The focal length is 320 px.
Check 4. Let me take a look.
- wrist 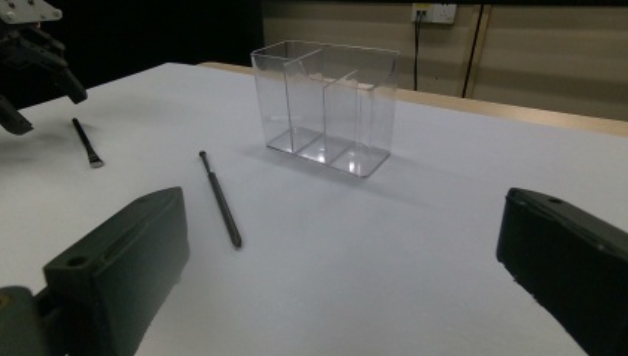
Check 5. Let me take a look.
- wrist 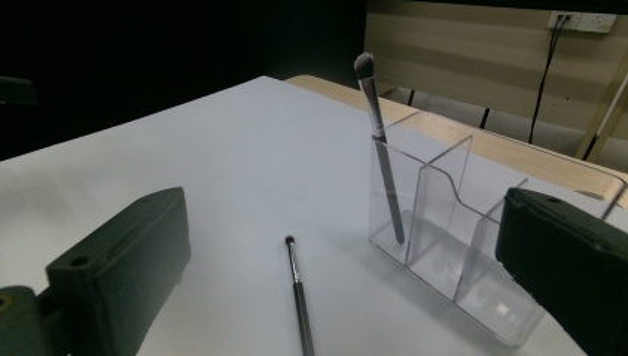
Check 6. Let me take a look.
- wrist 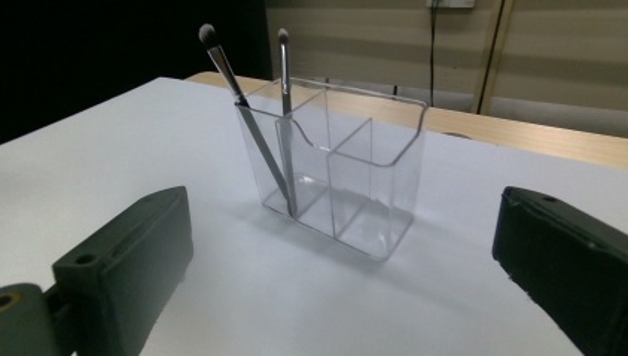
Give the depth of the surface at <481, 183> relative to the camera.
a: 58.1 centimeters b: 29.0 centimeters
b
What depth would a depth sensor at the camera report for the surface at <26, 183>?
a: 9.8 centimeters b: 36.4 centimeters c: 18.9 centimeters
b
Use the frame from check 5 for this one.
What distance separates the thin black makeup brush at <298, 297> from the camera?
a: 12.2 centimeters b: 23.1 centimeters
b
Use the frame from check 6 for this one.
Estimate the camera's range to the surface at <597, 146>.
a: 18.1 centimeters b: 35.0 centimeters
b
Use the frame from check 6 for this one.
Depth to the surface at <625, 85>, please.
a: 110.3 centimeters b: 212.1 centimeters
a
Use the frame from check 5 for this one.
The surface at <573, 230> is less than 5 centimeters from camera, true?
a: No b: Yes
a
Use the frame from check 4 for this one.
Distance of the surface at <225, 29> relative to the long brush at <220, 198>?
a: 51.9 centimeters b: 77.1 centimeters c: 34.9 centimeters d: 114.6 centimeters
d
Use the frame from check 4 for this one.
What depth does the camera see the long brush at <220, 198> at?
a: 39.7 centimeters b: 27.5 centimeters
b
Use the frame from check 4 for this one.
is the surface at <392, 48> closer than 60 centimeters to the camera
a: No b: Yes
a
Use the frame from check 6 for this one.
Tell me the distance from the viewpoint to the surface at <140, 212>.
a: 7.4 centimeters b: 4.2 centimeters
a
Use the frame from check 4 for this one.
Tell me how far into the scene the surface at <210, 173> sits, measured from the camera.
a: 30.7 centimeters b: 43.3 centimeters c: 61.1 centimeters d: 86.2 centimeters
a
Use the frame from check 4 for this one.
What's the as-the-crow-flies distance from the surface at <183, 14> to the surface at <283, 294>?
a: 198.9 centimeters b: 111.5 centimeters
b
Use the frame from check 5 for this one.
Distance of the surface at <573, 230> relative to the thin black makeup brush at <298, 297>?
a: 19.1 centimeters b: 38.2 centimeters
a
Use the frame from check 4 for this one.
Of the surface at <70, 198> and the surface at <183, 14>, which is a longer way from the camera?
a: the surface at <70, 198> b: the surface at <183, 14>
b
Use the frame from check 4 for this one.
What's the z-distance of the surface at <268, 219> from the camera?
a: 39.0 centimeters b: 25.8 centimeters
b
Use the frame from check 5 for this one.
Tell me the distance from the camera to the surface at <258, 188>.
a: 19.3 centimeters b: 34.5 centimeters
b
